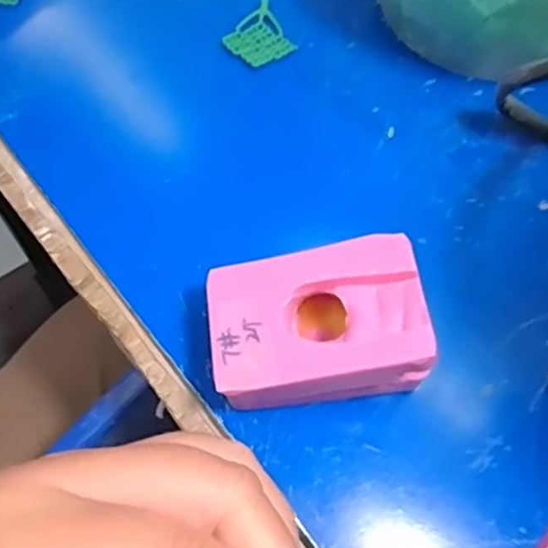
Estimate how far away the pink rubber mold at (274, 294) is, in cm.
21.4
